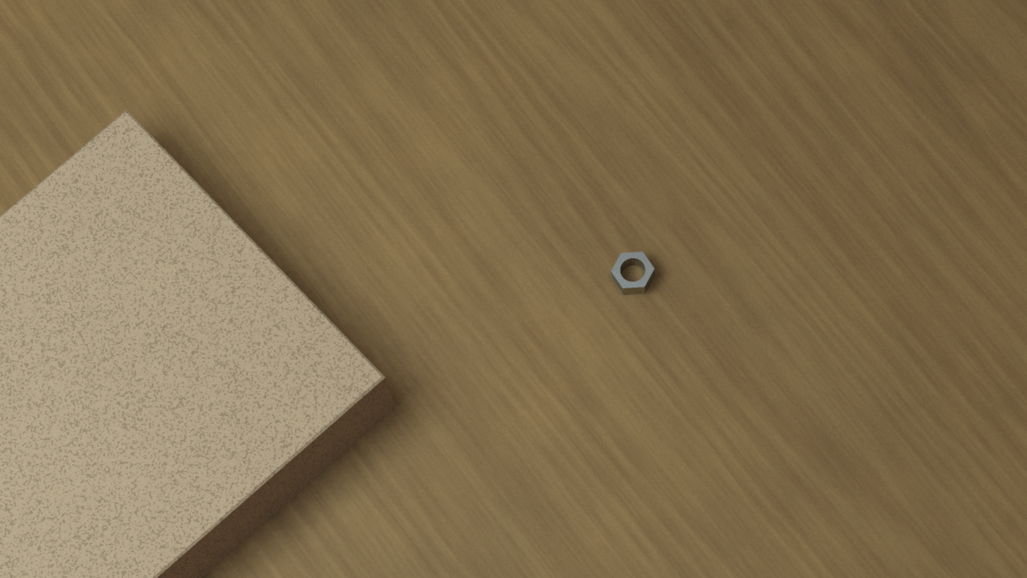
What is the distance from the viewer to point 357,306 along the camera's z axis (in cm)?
123.8

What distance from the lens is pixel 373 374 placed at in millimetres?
1195

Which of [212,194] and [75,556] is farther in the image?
[212,194]

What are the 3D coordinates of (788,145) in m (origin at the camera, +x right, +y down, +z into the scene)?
(0.094, -0.049, 1.247)

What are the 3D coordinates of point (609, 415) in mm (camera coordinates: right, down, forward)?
(32, 42, 1217)

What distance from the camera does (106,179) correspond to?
122.8 centimetres

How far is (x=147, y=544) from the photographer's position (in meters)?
1.180

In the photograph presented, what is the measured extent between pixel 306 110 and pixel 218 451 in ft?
0.461

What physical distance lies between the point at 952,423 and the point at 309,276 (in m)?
0.224

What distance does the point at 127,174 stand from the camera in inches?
48.35

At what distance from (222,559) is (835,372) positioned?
21.4cm

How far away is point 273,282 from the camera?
1210mm

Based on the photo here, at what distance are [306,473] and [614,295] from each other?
0.121 m

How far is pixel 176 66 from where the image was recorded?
1.276 metres

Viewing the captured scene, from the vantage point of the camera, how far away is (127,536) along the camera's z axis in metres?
1.182

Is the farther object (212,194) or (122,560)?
(212,194)

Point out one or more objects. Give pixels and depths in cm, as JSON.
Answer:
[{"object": "nut", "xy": [628, 262], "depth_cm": 123.2}]
